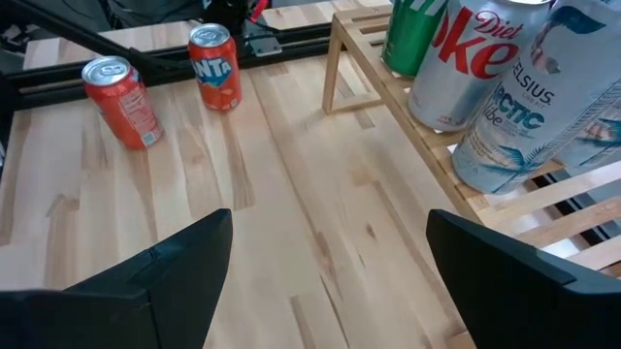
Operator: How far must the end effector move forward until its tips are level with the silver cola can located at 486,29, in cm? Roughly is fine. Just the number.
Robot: 13
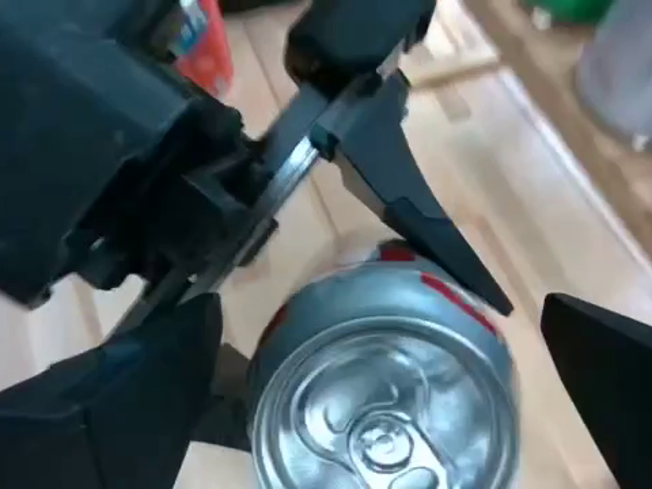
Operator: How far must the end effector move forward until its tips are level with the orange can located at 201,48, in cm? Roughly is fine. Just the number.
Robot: 29
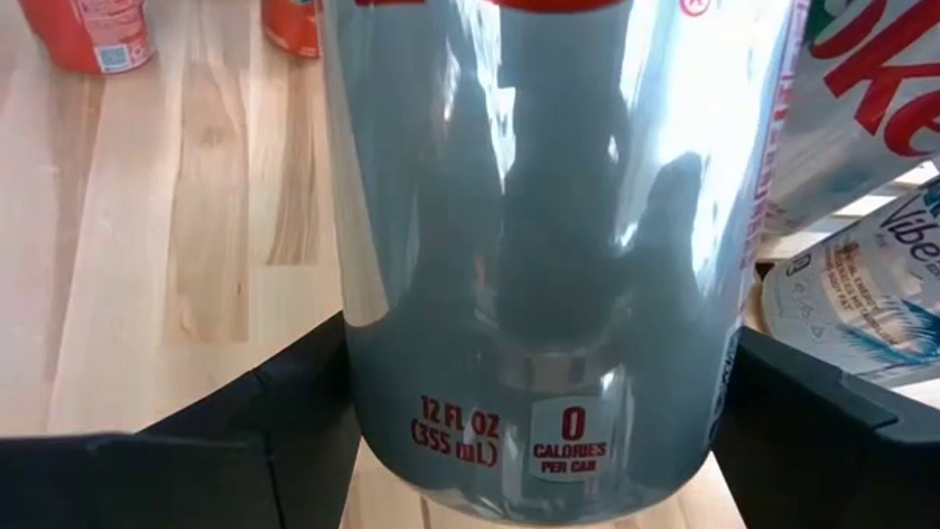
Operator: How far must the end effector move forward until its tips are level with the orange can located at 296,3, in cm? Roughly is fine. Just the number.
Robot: 30
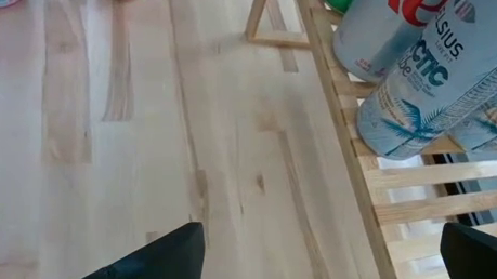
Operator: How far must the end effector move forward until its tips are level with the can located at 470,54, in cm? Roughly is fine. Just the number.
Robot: 9
